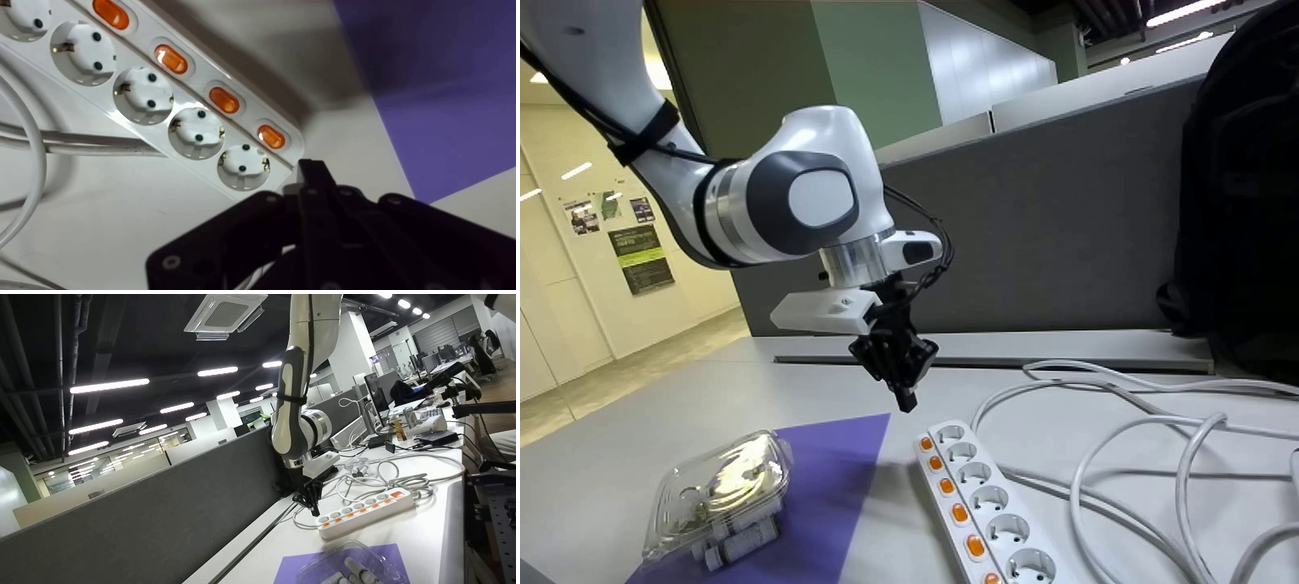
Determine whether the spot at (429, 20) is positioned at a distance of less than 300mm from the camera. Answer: yep
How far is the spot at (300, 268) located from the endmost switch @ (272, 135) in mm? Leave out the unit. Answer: 129
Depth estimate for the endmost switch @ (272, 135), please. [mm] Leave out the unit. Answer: 207
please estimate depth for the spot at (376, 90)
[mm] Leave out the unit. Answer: 235
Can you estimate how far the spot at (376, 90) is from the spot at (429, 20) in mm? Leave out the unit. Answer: 59
